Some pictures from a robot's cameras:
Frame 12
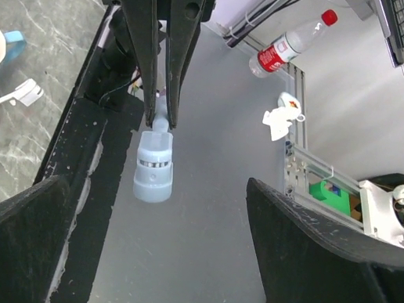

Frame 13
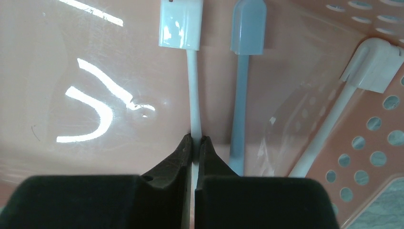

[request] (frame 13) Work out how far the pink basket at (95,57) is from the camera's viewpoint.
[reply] That's 4.9 inches.
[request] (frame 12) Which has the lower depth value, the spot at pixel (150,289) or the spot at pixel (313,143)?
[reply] The nearer one is the spot at pixel (150,289).
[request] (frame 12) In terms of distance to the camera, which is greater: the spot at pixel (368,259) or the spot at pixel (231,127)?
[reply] That's the spot at pixel (231,127).
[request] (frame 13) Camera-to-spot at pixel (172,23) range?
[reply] It's 4.3 inches away.
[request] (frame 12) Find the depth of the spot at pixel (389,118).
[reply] That's 53.8 inches.
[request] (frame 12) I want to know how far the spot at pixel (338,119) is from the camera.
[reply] I'd estimate 56.0 inches.
